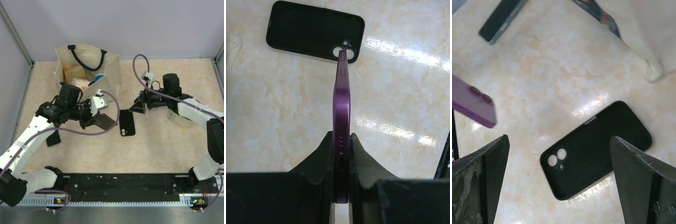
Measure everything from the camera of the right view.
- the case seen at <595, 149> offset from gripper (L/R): 4.7 centimeters right.
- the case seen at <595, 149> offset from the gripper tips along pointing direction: 6.1 centimeters.
